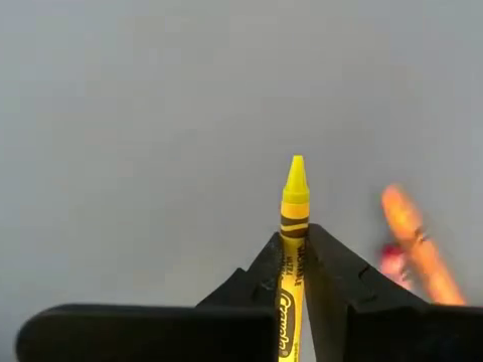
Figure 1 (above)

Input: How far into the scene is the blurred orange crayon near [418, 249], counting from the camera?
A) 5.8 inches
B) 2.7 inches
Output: A
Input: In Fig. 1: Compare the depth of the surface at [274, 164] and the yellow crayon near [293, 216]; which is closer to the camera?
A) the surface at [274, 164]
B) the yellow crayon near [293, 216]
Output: B
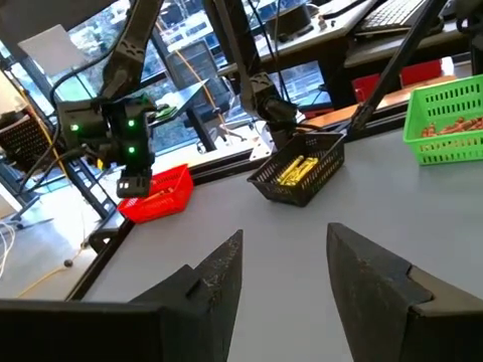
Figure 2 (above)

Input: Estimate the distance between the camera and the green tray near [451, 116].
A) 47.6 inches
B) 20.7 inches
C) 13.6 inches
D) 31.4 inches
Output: B
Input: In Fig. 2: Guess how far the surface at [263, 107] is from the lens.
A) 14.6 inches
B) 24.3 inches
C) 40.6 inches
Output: B
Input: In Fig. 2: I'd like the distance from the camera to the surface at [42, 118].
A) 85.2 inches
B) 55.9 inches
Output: A
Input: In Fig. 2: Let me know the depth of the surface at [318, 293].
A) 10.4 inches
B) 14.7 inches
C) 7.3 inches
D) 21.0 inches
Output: B
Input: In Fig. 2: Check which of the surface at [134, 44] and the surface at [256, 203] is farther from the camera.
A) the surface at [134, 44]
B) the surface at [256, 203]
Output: B
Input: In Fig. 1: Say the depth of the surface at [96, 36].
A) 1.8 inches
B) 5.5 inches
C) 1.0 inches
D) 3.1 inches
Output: B
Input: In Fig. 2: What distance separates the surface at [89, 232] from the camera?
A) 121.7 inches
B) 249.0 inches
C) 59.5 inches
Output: A
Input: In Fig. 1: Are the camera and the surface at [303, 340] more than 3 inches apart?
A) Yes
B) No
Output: A
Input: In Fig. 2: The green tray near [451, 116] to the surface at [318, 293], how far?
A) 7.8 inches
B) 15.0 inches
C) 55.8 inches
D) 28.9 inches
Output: B
